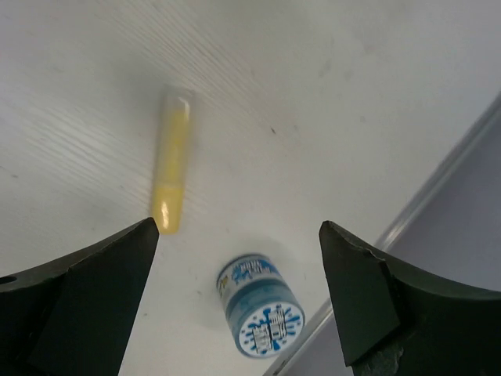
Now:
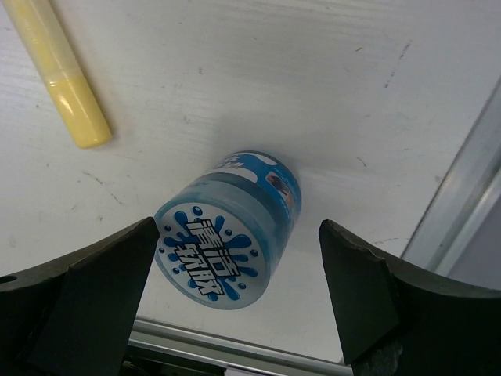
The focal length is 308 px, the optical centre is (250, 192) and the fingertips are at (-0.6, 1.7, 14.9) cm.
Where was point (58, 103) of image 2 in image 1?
[159, 203]
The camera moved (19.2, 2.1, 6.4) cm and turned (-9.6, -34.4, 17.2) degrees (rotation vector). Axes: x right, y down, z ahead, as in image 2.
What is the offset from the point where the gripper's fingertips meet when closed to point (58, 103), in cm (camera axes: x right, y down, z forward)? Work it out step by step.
Same point in image 1: (159, 203)
Lens distortion: small
With the camera's turn undone = (159, 203) rotated by (9.6, 34.4, -17.2) degrees = (347, 148)
Shift in x = 347 - 58 = 289 px
Pixels from centre = 347 - 250 = 97 px
Depth = (focal length * move right - pixels from centre * move ahead) / shift = (308 * 19.2 - 97 * 6.4) / 289 = (5913.6 - 620.8) / 289 = 5292.8 / 289 = 18.3 cm
Right of the camera: about -11.6 cm
Down from the camera: about -5.4 cm
Offset = (right, down, depth) - fingertips = (-11.6, -5.4, 18.3) - (-0.6, 1.7, 14.9) = (-11.0, -7.1, 3.4) cm
Is that point where the fingertips would close? no
